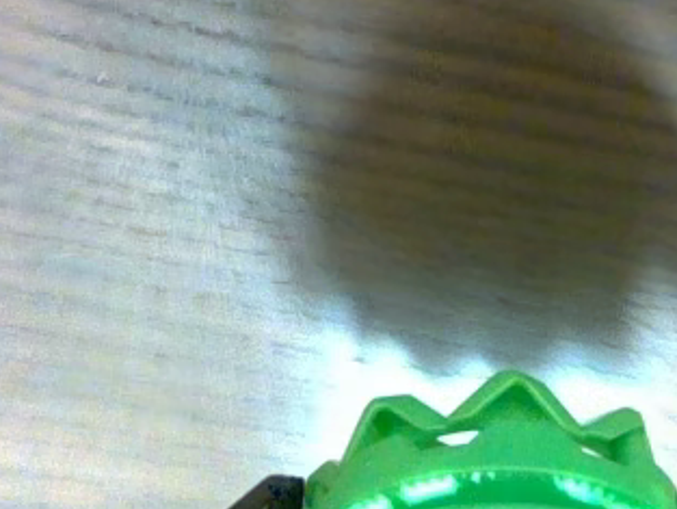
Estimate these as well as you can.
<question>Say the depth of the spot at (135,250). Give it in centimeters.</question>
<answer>Measured from the camera, the spot at (135,250) is 10.9 cm away.</answer>
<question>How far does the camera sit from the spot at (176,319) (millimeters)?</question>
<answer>The distance between the lens and the spot at (176,319) is 116 mm.</answer>
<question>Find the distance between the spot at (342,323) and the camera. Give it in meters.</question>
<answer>The spot at (342,323) is at a depth of 0.112 m.</answer>
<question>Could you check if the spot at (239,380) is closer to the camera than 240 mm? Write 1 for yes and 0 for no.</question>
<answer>1</answer>
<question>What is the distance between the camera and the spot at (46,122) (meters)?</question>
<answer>The spot at (46,122) appears at a camera distance of 0.099 m.</answer>
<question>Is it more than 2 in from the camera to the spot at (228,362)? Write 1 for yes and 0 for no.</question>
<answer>1</answer>
